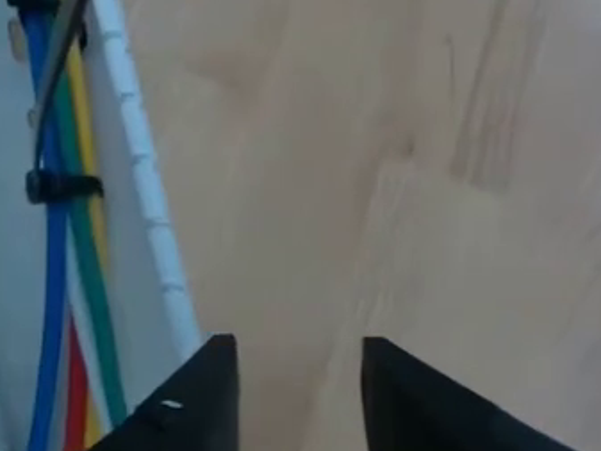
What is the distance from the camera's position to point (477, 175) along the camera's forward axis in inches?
8.03

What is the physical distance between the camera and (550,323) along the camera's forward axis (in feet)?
0.651

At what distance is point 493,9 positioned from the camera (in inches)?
8.77

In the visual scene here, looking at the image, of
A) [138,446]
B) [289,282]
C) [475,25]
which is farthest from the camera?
[475,25]

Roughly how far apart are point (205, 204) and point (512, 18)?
0.445 feet

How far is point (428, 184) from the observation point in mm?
198

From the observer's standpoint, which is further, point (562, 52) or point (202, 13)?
point (562, 52)

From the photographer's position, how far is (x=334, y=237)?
7.24 inches

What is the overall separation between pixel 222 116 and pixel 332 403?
94mm

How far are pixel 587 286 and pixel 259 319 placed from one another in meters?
0.114

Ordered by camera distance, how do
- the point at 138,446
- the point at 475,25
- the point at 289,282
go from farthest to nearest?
1. the point at 475,25
2. the point at 289,282
3. the point at 138,446

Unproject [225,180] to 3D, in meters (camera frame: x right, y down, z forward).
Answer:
(-0.023, -0.013, 0.177)

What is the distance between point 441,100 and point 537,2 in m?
0.060

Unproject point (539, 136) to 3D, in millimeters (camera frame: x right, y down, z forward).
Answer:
(83, -31, 215)

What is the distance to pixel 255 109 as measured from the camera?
0.612 feet

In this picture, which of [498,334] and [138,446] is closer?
[138,446]

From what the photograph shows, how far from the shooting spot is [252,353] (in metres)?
0.168

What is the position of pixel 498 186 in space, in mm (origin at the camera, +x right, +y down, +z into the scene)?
(66, -13, 205)

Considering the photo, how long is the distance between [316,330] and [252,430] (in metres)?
0.035

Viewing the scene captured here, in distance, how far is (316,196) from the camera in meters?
0.185

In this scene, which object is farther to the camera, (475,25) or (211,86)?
(475,25)

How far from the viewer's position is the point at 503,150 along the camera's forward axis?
8.24 inches

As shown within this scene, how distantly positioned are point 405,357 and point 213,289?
88 mm
